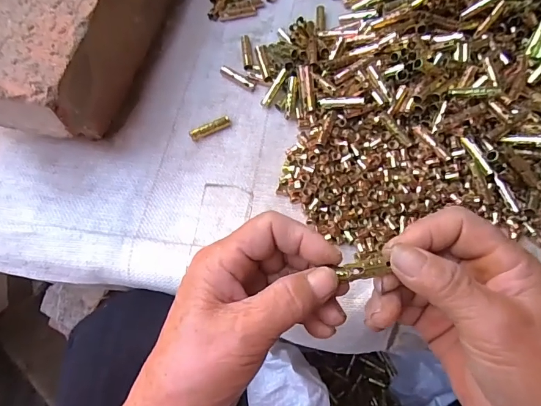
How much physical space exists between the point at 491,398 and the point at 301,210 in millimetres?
189

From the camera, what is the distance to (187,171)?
1.158 feet

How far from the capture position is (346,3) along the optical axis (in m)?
0.43

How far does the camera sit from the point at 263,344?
0.19 metres

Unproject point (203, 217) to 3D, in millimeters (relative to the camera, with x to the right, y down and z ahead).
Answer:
(-57, 12, 333)

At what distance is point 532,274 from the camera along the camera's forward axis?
0.20m

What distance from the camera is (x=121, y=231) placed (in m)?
0.32

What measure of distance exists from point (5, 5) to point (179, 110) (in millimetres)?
153

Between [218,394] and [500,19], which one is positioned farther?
[500,19]

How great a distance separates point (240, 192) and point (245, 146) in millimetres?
49

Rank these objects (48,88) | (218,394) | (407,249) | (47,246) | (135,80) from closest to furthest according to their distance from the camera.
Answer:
1. (218,394)
2. (407,249)
3. (48,88)
4. (47,246)
5. (135,80)

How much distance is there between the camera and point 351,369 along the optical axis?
612 mm

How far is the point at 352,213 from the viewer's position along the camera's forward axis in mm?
326

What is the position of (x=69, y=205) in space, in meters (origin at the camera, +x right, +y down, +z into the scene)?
(-0.170, 0.002, 0.328)

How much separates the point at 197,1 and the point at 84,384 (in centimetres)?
39.5

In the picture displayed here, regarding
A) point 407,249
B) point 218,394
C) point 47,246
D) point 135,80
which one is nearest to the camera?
point 218,394

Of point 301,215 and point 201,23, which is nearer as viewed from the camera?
point 301,215

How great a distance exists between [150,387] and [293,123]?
0.26 meters

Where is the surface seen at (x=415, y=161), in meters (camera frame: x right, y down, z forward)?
(0.127, -0.036, 0.349)

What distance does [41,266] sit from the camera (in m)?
0.33

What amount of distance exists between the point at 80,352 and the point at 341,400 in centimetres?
42.8

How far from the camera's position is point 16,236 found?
1.041ft

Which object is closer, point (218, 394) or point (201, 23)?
point (218, 394)
